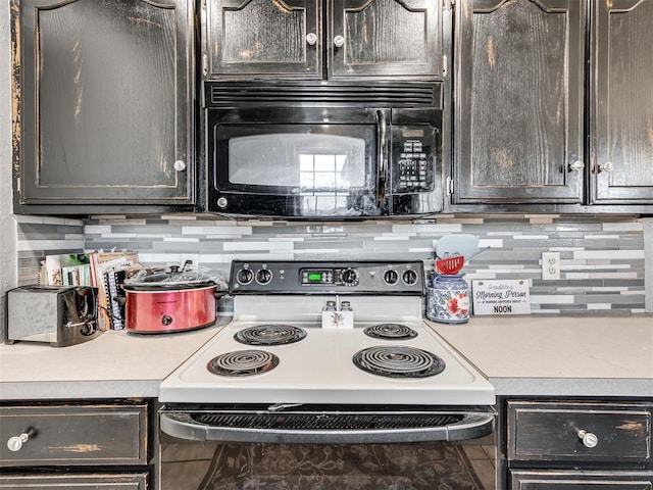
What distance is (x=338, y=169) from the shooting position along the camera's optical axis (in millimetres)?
1148

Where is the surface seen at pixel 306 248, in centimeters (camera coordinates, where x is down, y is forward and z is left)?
(2, 154, 9)

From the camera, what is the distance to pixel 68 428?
864mm

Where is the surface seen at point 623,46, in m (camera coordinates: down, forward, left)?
(-0.68, 1.18, -1.01)

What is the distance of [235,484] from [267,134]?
99cm

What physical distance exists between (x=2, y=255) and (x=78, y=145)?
445 millimetres

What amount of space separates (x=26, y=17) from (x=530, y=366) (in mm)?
1916

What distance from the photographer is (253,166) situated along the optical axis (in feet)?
3.77

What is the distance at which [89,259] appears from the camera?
1.41 m

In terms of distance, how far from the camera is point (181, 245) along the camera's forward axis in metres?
1.53

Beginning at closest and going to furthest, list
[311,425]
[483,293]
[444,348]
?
[311,425] → [444,348] → [483,293]

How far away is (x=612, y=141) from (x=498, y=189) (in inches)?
16.4

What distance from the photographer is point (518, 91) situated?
3.86 ft

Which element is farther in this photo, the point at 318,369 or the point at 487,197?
the point at 487,197

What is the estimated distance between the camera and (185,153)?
3.86 feet

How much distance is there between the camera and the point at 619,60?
118cm

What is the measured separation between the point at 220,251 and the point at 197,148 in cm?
50

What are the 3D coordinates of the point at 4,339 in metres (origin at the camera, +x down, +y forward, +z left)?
(0.31, 1.14, 1.06)

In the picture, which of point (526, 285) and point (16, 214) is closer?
point (16, 214)

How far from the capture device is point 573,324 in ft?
4.47

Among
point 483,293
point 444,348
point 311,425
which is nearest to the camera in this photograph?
point 311,425

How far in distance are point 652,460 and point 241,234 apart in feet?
4.89

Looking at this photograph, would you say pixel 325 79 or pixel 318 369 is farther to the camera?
pixel 325 79
